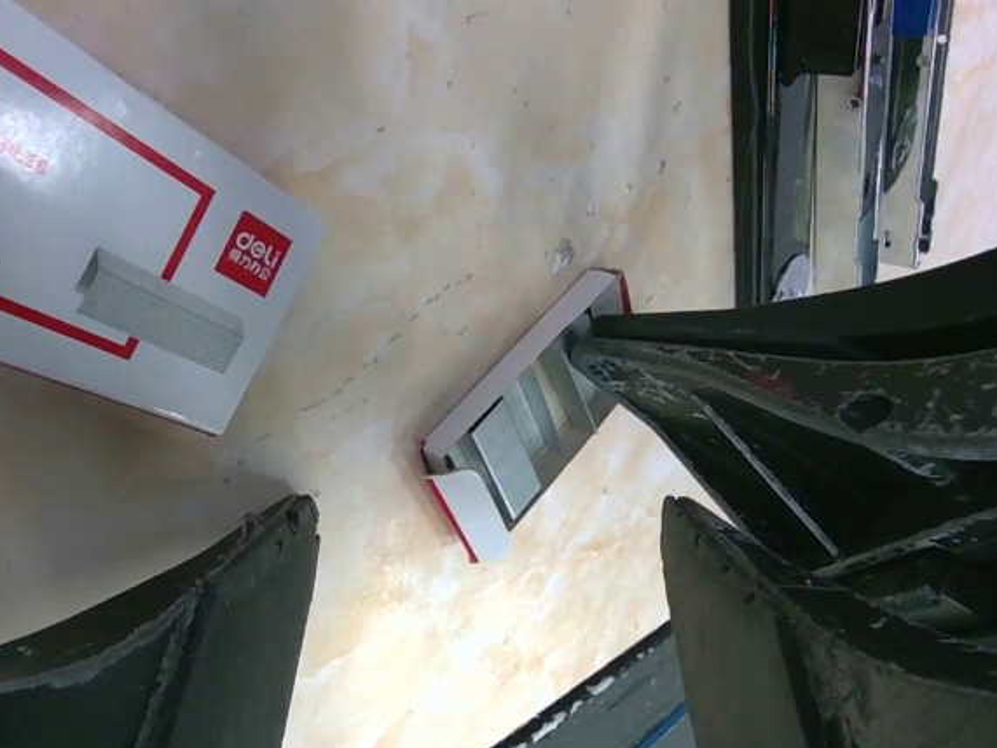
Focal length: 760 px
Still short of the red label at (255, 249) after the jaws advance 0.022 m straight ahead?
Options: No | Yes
No
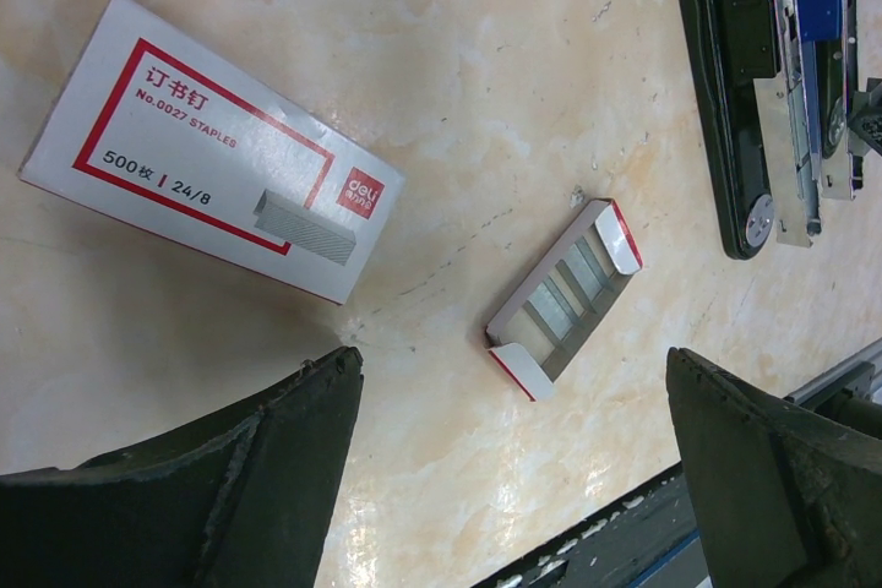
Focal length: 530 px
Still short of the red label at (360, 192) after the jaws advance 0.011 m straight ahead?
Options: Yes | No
Yes
